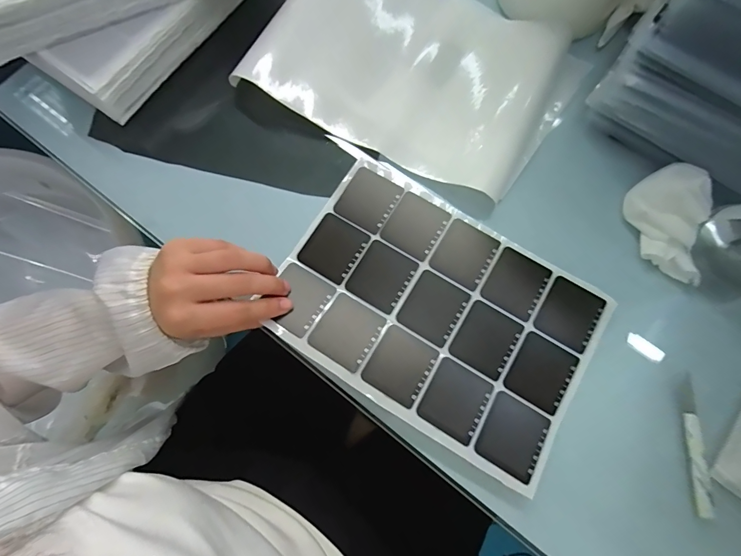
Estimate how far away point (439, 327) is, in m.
0.326
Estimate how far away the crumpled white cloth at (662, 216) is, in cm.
33.5
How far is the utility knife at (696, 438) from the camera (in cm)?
30.4
